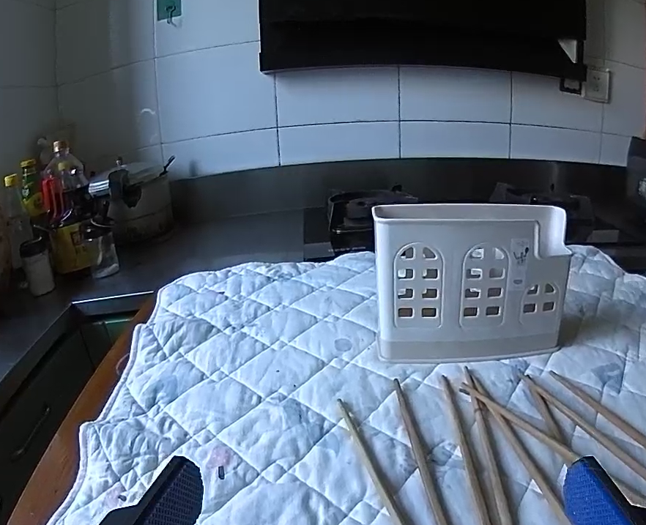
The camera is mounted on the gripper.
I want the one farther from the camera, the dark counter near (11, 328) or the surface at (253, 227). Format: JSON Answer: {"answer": "surface at (253, 227)"}
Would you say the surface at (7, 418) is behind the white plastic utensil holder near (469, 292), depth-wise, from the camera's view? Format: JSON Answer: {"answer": true}
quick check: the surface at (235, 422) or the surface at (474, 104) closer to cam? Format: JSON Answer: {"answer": "surface at (235, 422)"}
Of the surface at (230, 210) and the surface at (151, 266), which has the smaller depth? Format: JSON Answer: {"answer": "surface at (151, 266)"}
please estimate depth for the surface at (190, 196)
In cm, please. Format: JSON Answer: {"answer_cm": 120.1}
